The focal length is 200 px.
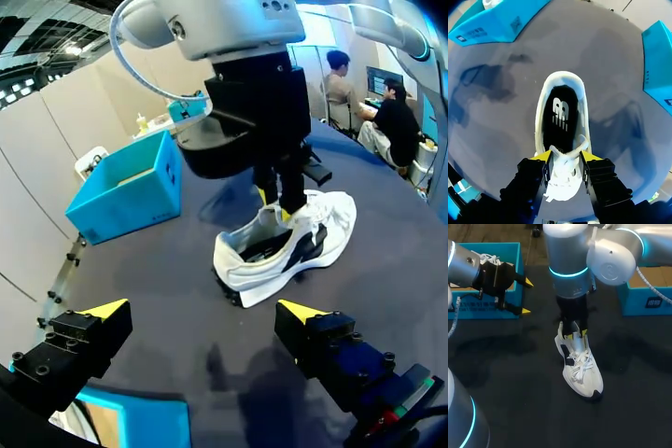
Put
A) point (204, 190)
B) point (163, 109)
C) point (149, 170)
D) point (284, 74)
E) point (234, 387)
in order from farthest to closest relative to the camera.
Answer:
point (163, 109) → point (149, 170) → point (204, 190) → point (234, 387) → point (284, 74)

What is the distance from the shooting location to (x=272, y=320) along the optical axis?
264mm

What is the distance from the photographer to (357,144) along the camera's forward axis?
0.540 meters

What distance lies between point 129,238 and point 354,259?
0.519 meters

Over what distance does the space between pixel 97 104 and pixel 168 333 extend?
9.130 ft

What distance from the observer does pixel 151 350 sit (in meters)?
0.263

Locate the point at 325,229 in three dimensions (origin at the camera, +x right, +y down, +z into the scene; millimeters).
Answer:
(156, 8, 276)

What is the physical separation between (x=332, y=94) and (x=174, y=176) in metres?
1.814

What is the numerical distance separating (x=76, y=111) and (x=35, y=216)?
4.557 feet

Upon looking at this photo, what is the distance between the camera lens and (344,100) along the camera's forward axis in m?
1.328

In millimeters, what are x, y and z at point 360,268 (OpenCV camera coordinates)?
(239, 74, 276)

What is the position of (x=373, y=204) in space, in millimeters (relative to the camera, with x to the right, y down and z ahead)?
(344, -45, 358)

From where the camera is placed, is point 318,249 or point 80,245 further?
point 80,245

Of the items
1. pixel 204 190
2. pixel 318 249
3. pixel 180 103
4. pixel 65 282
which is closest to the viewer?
pixel 318 249

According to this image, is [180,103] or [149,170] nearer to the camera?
[149,170]

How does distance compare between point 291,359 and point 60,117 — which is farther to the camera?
point 60,117

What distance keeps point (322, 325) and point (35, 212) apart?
2257mm

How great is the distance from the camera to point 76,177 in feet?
6.114

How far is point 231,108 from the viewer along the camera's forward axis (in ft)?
0.433

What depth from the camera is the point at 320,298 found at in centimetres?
26.6

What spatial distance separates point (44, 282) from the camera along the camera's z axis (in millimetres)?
1296

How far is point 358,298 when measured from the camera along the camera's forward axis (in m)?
0.243

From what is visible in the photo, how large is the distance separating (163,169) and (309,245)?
366 millimetres
